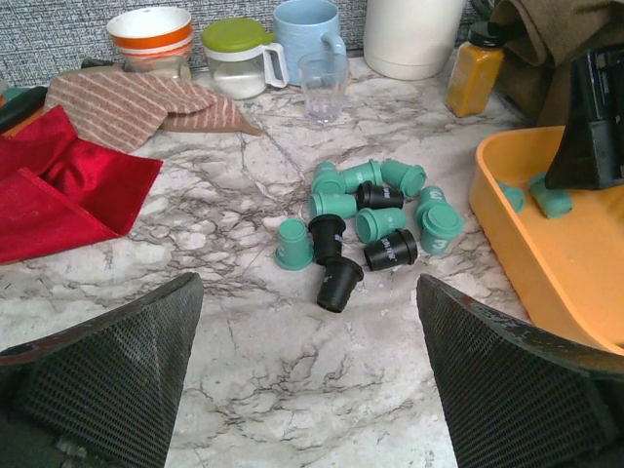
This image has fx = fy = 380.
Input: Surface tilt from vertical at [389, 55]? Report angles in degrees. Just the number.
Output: 3
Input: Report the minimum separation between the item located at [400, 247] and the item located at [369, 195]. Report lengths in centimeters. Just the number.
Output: 4.1
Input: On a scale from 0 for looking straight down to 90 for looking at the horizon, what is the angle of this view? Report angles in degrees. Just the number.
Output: 39
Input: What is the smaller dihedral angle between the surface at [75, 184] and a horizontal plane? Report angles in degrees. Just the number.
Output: 22
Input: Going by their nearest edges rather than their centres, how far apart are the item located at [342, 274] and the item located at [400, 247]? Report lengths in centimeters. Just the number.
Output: 1.5
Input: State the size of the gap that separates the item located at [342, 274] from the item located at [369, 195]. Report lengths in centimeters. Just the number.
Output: 7.5
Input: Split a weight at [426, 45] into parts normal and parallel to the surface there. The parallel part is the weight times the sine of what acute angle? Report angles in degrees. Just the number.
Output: 87
